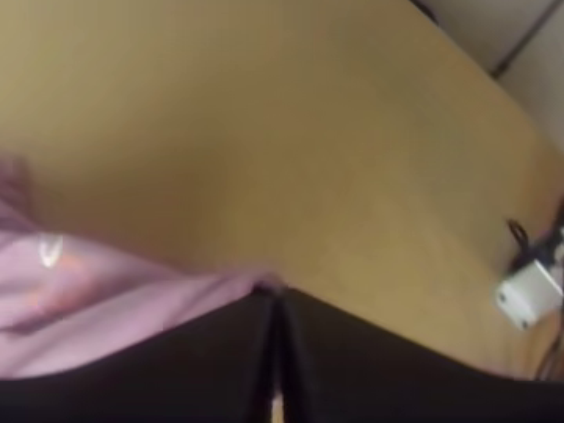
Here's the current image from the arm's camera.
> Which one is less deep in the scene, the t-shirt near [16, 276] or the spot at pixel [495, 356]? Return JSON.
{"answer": "t-shirt near [16, 276]"}
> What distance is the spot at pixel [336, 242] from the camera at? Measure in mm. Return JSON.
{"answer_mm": 505}
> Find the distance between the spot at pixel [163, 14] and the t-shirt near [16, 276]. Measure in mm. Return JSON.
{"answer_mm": 362}
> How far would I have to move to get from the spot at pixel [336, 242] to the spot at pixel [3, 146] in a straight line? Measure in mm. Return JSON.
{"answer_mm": 315}
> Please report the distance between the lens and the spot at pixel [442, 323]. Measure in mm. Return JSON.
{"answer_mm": 501}
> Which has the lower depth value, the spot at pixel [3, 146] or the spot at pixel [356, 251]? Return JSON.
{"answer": "spot at pixel [3, 146]"}
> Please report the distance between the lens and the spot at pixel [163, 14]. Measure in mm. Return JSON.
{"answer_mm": 574}
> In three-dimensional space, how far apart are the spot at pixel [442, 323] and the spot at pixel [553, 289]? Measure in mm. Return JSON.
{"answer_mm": 130}
